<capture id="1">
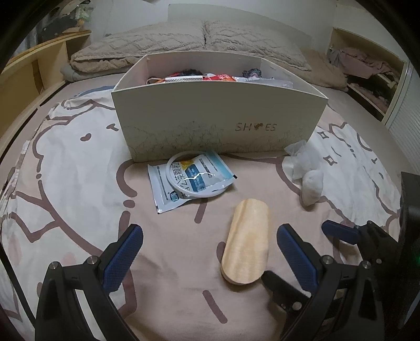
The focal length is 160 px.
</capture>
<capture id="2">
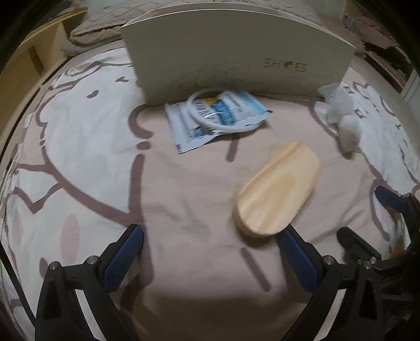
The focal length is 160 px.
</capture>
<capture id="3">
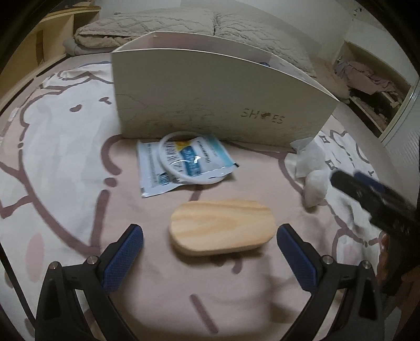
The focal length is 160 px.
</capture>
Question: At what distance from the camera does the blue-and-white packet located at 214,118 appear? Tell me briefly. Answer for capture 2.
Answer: Around 5.7 inches.

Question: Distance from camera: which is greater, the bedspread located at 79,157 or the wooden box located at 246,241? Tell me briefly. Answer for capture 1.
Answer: The bedspread is further away.

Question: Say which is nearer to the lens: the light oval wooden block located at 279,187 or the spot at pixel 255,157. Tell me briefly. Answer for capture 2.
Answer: The light oval wooden block located at 279,187 is closest.

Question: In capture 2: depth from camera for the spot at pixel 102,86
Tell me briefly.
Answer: About 8.4 inches.

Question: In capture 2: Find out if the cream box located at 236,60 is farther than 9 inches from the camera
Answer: no

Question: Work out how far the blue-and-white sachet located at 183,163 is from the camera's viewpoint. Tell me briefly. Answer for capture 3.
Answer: I'd say 6.2 inches.

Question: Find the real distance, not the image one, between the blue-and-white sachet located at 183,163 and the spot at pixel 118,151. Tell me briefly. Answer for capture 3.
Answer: They're about 3.2 inches apart.

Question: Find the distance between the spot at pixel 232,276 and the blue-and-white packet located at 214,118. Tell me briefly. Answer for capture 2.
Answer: Close to 5.3 inches.

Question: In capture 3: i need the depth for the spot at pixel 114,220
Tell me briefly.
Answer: 4.6 inches or so.

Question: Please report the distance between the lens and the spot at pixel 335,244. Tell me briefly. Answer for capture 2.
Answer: Maybe 3.8 inches.

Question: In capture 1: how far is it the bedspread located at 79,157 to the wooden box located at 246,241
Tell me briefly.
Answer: Looks like 11.0 inches.

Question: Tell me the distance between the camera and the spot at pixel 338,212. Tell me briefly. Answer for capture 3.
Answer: Somewhere near 7.0 inches.

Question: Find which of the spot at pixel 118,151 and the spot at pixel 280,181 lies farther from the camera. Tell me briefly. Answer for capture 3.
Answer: The spot at pixel 280,181.

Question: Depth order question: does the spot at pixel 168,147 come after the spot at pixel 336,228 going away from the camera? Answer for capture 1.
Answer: yes

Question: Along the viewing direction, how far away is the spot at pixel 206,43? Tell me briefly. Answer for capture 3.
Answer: It's about 10.9 inches away.

